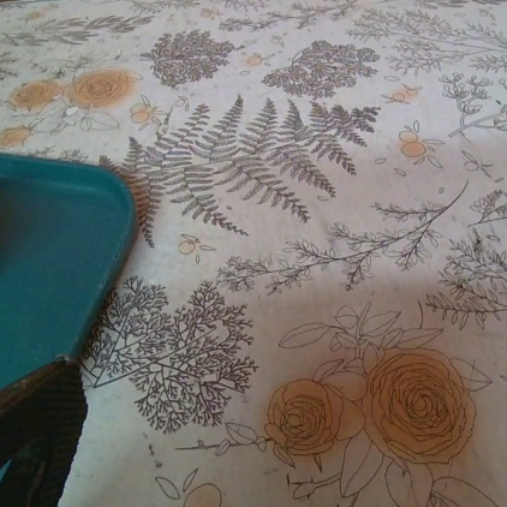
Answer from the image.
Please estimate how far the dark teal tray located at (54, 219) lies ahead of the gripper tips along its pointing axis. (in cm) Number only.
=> 12.2
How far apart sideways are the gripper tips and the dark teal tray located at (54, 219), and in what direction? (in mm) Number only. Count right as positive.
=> -114
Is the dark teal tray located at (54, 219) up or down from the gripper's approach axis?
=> down
